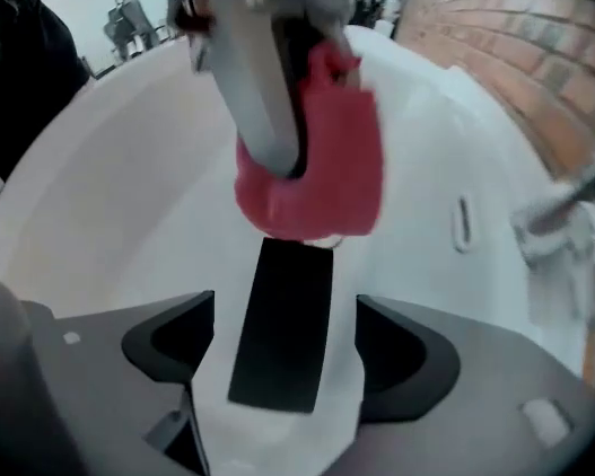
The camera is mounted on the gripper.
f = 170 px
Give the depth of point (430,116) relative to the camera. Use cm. Approximately 17.5 cm.
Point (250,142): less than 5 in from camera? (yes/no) Yes.
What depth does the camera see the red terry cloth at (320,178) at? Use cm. Approximately 6.7 cm.
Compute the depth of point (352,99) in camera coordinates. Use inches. Approximately 2.1 in.
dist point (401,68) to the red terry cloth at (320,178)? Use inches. Approximately 14.0 in.
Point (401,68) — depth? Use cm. Approximately 19.3 cm.
